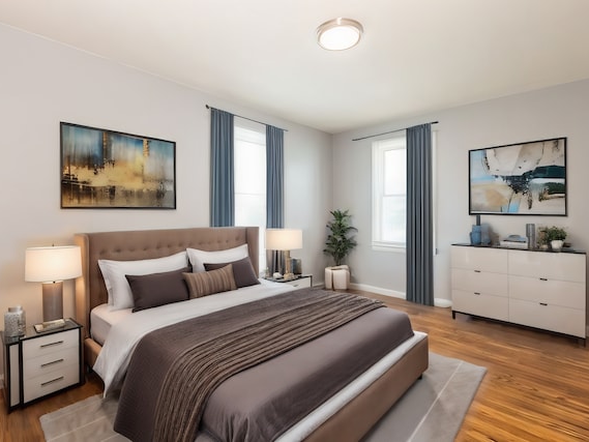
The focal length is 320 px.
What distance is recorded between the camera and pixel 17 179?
8.82 ft

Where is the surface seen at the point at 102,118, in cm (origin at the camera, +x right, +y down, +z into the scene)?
(-183, -98, 313)

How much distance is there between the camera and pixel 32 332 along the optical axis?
98.3 inches

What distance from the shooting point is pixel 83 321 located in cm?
283

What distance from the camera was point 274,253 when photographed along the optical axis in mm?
4544

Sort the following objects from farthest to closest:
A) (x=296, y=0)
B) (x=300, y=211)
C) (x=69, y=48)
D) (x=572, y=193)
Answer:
(x=300, y=211) > (x=572, y=193) > (x=69, y=48) > (x=296, y=0)

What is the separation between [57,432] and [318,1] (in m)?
3.33

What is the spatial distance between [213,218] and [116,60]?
6.18 ft

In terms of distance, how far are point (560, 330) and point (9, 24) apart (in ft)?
19.1

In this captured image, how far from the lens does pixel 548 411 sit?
7.06 feet

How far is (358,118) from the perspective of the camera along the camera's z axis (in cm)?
487

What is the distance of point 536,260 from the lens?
3.42 metres

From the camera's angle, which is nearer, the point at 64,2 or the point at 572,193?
the point at 64,2

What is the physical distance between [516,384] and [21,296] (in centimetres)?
411

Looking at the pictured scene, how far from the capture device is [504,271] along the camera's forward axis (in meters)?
3.64

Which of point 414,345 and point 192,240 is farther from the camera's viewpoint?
point 192,240

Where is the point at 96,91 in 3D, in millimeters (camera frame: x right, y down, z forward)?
(-1859, -1220, 3087)

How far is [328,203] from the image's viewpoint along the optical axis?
5.79 m

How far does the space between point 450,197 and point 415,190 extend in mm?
497

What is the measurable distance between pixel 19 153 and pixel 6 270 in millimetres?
948

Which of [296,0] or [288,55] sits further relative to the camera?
[288,55]

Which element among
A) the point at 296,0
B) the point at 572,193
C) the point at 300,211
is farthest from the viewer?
the point at 300,211

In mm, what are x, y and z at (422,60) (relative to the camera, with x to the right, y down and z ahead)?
(1242, -1550, 3019)
